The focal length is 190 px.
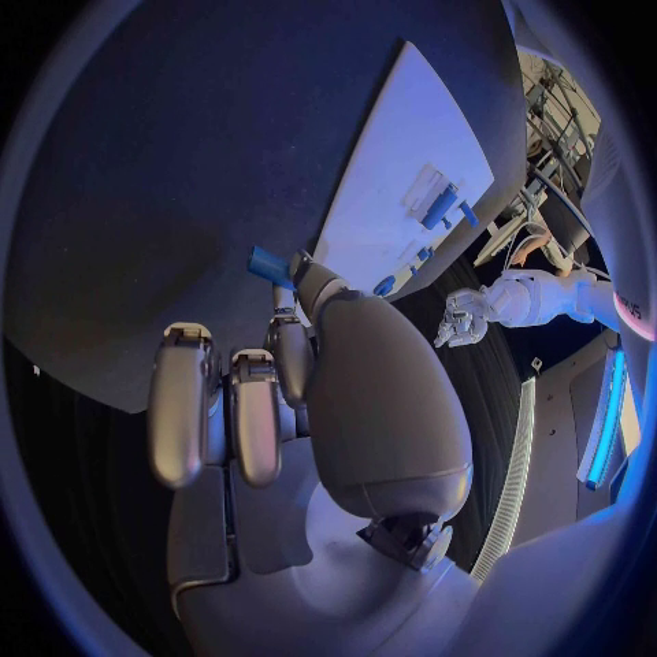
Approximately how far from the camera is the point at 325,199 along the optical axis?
15.7cm

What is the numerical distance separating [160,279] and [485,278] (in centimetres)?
284.9

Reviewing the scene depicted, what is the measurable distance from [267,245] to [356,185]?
9.7 cm

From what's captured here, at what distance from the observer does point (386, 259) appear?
0.33m

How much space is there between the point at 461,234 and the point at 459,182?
32.4cm

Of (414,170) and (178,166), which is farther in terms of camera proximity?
(414,170)

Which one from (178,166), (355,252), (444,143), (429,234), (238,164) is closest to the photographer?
(178,166)

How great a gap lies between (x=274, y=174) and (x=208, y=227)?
60 millimetres

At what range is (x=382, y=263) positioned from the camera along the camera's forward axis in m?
0.33

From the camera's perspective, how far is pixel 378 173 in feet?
0.49

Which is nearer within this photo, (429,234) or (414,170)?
(414,170)

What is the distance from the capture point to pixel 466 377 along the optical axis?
1.16 metres

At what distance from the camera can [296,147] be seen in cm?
10.5

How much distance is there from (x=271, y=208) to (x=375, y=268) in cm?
24.1

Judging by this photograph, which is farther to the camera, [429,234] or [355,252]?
[429,234]

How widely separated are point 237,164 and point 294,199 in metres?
0.06

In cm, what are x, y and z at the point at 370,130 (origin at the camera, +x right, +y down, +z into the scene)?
(3.7, -12.3, 11.0)

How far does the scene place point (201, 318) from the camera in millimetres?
190

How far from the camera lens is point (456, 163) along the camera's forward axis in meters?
0.17

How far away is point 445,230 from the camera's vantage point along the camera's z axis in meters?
0.34

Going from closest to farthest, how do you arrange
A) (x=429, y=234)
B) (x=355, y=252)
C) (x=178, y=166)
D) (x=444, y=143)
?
(x=178, y=166) → (x=444, y=143) → (x=355, y=252) → (x=429, y=234)

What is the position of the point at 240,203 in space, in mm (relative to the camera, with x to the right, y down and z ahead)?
(-63, -75, 119)

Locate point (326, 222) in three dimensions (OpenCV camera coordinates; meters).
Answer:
(0.003, -0.087, 0.179)
